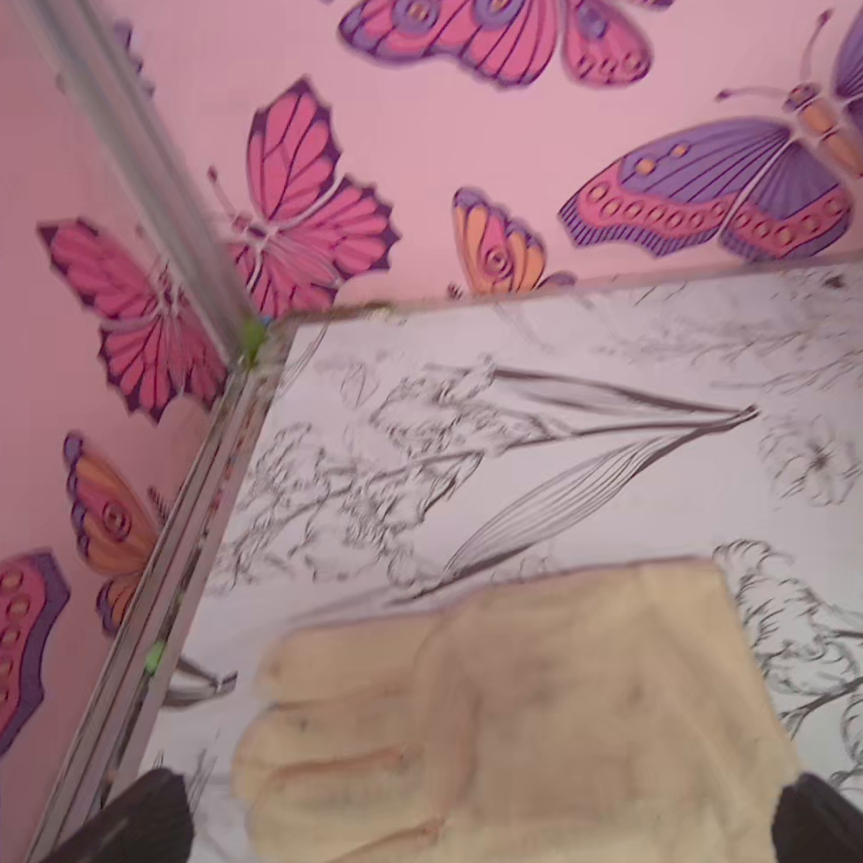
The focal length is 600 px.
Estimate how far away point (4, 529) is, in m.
0.323
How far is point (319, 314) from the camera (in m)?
0.530
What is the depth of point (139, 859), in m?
0.081
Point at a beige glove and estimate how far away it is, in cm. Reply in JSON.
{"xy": [510, 759], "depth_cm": 26.4}
